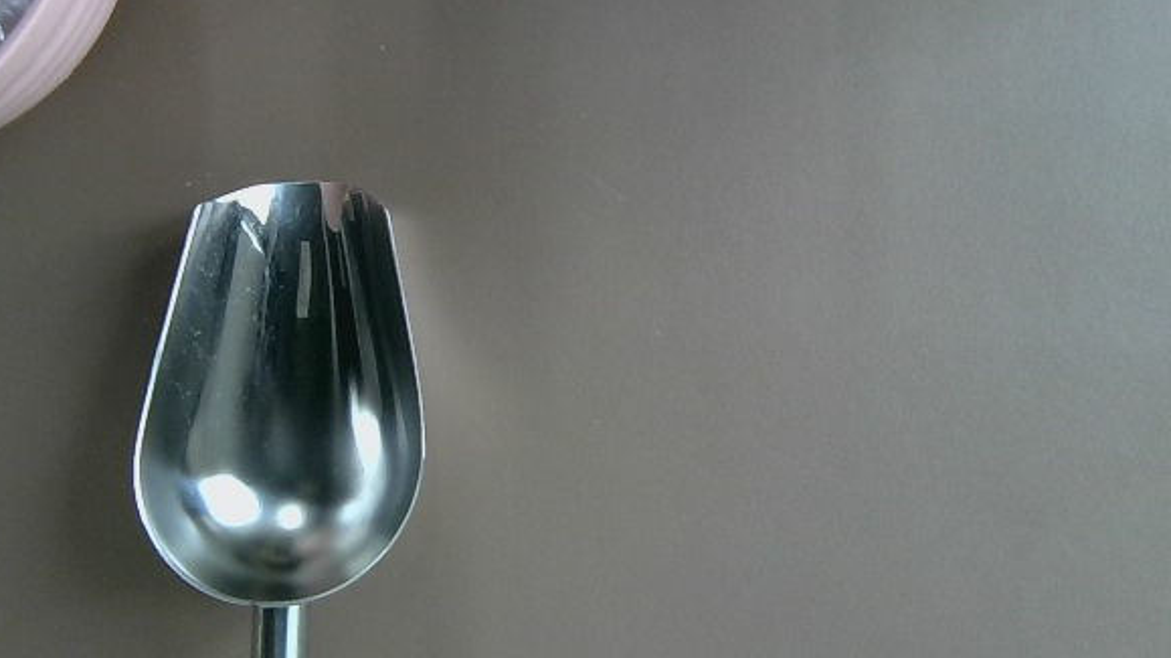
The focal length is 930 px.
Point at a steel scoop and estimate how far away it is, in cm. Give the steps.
Pixel: (282, 424)
Opposite edges: (134, 449), (410, 511)
Span in pixels = sqrt((410 - 134)^2 + (511 - 449)^2) = 283 px
Actual span: about 9.7 cm
Depth = focal length * actual span / span in pixels = 930 * 9.7 / 283 = 31.9 cm
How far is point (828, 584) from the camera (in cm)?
34.5
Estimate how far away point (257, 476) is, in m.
0.324
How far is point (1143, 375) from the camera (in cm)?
34.0
